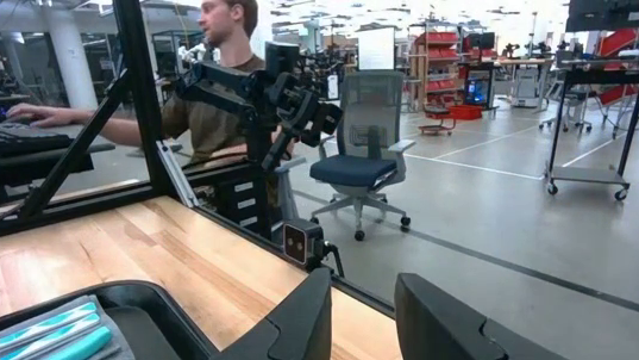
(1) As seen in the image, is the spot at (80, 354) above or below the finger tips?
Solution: below
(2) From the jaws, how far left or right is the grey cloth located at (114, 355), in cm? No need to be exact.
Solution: 18 cm to the left
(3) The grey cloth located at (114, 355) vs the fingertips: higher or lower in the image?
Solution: lower
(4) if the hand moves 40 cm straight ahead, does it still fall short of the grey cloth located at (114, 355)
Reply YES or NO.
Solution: NO
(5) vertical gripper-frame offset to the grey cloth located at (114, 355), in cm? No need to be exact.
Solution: 16 cm down
